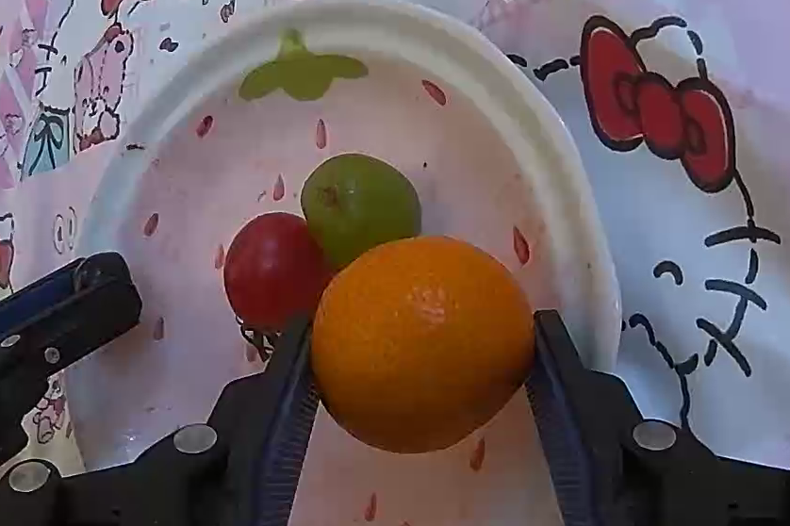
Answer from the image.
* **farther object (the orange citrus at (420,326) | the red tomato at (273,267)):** the red tomato
